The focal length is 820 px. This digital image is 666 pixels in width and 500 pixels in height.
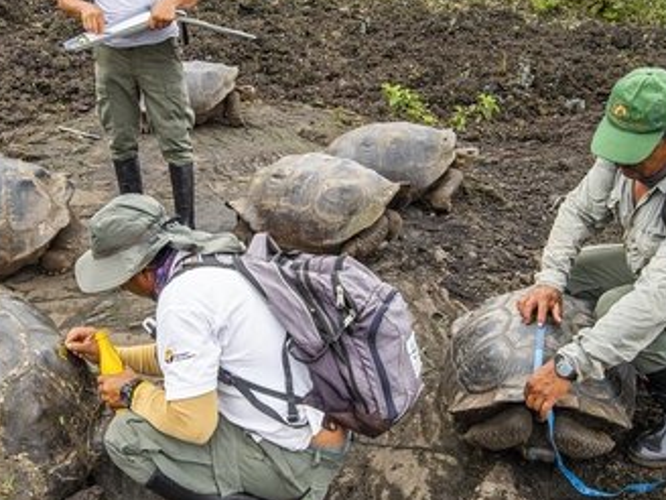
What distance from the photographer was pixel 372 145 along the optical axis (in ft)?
17.3

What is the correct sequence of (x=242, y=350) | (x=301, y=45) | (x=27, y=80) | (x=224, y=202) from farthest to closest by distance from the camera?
(x=301, y=45) > (x=27, y=80) > (x=224, y=202) > (x=242, y=350)

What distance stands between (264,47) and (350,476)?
6182 millimetres

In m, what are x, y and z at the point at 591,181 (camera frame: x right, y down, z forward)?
(1.01, -0.27, 3.30)

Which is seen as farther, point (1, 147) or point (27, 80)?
point (27, 80)

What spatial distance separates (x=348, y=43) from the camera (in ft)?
29.0

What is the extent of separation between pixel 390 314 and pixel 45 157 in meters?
3.82

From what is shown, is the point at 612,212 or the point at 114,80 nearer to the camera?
the point at 612,212

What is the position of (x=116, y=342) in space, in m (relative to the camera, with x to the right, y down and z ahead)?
(-0.98, 0.42, 3.68)

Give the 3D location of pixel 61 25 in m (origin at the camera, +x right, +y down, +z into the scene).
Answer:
(-2.69, -2.23, 8.00)

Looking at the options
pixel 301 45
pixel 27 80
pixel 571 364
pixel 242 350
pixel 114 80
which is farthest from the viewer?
pixel 301 45

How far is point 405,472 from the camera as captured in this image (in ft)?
9.86

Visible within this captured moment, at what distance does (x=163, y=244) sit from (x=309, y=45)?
6.60m

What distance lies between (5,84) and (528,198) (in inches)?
168

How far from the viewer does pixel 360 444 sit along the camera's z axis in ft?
10.2

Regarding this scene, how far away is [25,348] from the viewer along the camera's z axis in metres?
2.72

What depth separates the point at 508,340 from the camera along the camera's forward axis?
3.06m

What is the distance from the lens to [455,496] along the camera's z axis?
115 inches

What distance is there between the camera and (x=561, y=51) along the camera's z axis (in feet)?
28.6

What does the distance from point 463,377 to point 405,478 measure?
42 centimetres

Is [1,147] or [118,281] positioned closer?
[118,281]

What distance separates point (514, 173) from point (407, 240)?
166cm

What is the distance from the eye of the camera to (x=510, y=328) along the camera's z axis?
10.2ft
